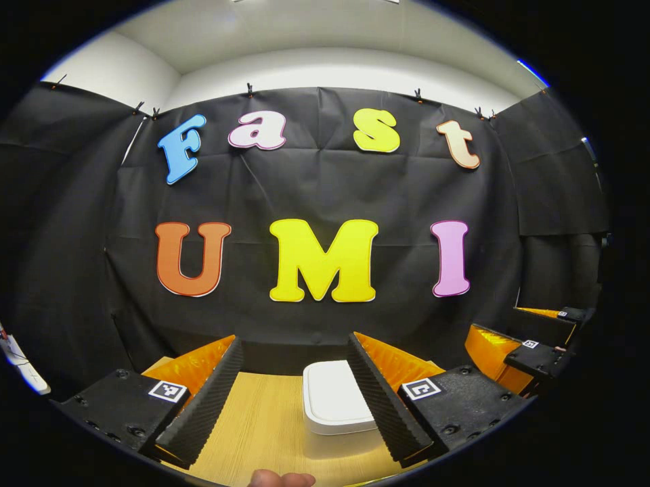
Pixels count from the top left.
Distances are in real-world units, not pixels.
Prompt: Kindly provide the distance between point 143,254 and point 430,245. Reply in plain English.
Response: Going straight from point 143,254 to point 430,245 covers 97.2 cm.

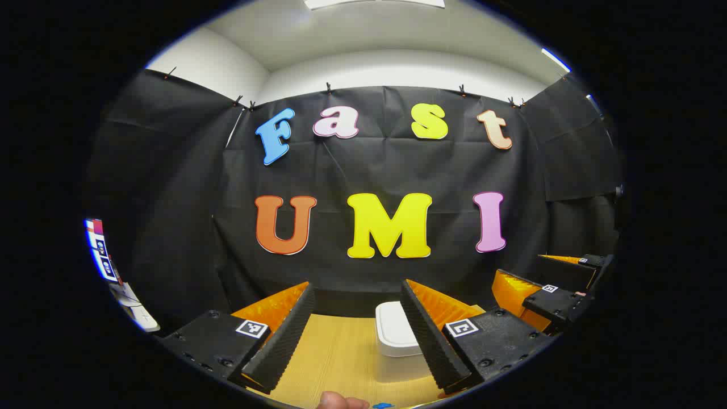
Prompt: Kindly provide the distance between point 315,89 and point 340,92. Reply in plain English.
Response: Going straight from point 315,89 to point 340,92 covers 27.5 cm.

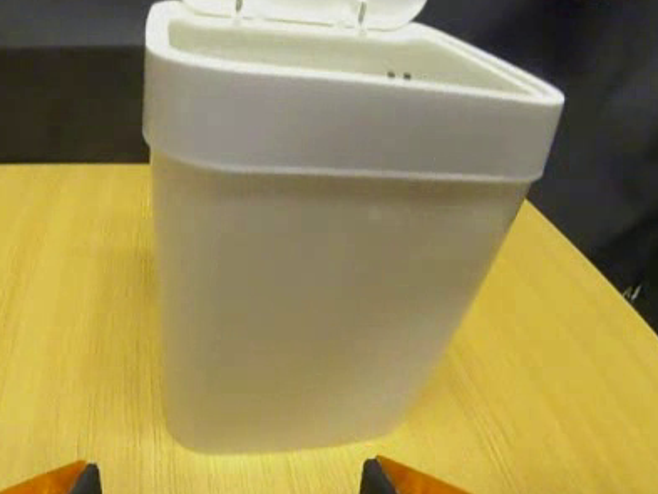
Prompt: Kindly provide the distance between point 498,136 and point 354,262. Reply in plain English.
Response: Going straight from point 498,136 to point 354,262 covers 8.1 cm.

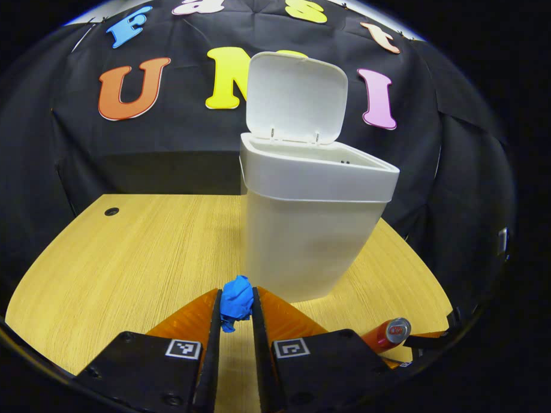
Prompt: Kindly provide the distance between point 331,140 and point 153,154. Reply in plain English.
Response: Going straight from point 331,140 to point 153,154 covers 53.2 cm.

